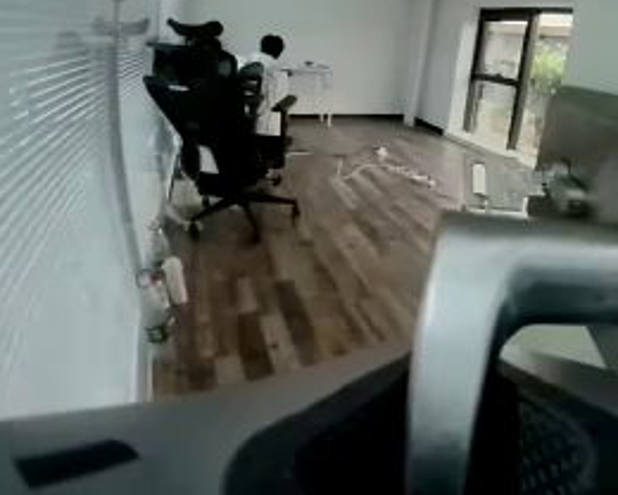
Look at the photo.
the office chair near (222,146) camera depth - 1.95 meters
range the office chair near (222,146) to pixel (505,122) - 3.49 meters
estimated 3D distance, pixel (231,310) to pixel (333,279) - 0.51 meters
